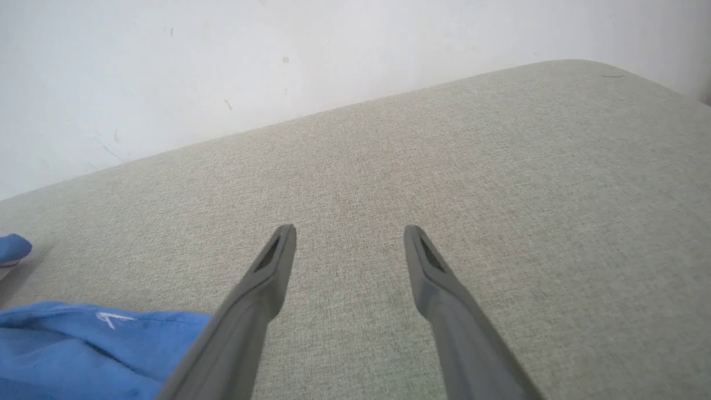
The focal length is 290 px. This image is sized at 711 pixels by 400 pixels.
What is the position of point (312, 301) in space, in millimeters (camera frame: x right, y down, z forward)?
(-25, 58, 163)

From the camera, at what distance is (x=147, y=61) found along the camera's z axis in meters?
0.43

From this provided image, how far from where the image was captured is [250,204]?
235 mm

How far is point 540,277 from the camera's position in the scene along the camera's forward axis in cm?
15.4

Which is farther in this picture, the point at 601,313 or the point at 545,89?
the point at 545,89

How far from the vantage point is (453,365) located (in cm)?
6.8

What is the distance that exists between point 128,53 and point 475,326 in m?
0.58

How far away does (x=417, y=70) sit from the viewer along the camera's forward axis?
49.1 centimetres

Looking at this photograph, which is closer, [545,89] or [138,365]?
[138,365]

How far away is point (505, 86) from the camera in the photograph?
0.33 m

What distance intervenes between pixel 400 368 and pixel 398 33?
1.529 ft

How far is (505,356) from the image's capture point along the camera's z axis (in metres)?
0.06

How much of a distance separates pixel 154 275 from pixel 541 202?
26.9 centimetres

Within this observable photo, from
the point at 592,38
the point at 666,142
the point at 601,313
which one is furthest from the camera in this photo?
the point at 592,38

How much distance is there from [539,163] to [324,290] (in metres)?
0.18

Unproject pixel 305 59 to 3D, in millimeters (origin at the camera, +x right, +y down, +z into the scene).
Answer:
(-82, -228, 458)

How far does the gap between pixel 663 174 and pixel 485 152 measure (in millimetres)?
119

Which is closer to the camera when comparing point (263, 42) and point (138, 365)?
point (138, 365)

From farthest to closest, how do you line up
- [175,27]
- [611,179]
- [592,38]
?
[592,38] > [175,27] > [611,179]

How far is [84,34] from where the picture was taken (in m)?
0.39

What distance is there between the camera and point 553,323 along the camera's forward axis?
0.451 ft

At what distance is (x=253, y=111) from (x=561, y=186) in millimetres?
475

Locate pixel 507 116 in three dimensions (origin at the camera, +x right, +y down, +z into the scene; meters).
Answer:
(0.146, -0.081, 0.275)
